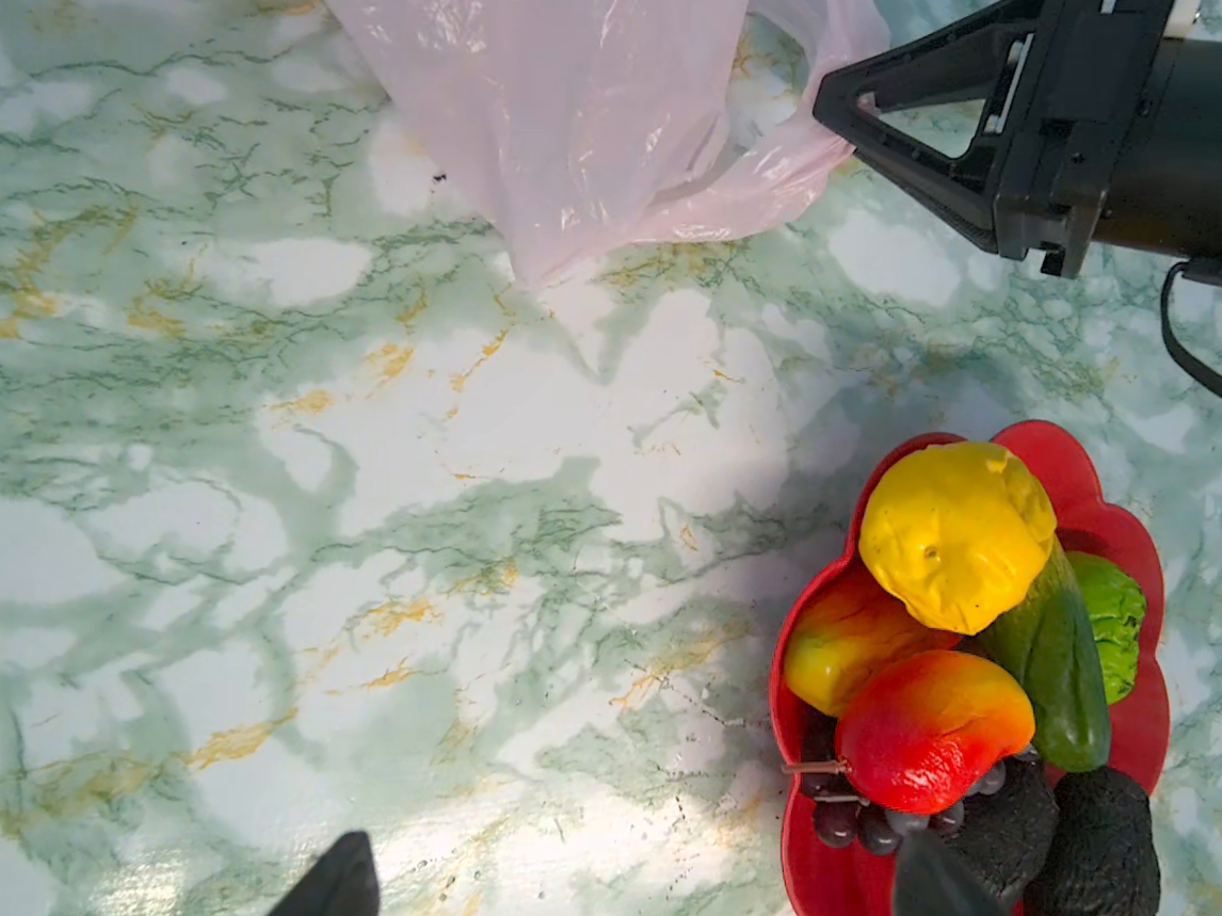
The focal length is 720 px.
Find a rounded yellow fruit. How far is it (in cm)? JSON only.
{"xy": [961, 518], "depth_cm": 27.5}
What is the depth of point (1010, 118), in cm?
21.5
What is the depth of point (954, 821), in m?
0.313
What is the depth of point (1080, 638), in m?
0.308
